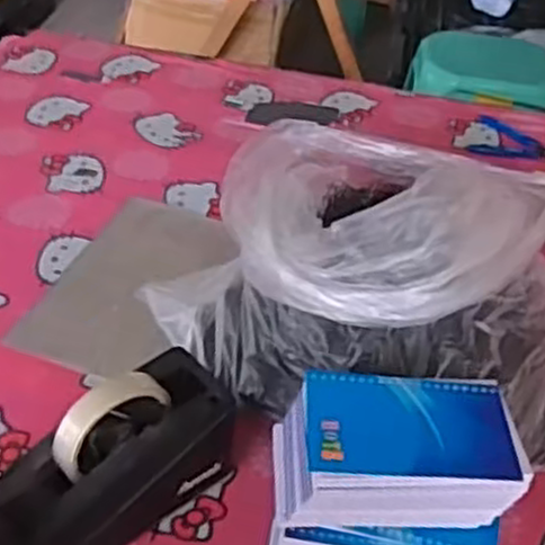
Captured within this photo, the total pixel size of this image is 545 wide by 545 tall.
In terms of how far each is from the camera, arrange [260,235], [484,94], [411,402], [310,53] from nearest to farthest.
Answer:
[411,402] < [260,235] < [484,94] < [310,53]

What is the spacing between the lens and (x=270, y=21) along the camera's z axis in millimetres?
2471

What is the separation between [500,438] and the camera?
53.4 centimetres

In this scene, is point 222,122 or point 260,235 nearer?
point 260,235

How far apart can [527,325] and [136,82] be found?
2.436ft

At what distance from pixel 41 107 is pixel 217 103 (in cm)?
23.9

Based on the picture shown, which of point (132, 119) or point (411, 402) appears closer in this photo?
point (411, 402)

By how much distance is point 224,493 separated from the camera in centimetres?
69.3

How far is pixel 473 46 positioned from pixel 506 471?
5.260ft

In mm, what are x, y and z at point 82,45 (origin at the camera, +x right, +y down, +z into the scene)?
(-297, -355, 1311)

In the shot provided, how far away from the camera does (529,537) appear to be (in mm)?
682

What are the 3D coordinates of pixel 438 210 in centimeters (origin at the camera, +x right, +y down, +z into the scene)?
(12.5, -4.7, 62.7)

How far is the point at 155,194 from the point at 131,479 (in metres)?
0.46

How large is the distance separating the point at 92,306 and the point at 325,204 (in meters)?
0.25

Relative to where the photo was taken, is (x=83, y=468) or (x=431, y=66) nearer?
(x=83, y=468)

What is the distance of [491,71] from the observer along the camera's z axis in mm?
1946

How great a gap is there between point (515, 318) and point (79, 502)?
0.36 m

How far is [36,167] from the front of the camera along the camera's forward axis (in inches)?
40.70

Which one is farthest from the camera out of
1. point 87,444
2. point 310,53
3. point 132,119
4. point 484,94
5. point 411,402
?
point 310,53

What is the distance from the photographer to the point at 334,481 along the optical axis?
1.675ft

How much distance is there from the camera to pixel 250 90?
3.991ft

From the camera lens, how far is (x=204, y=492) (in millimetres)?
693

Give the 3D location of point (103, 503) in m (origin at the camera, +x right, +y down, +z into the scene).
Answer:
(-0.119, 0.163, 0.612)
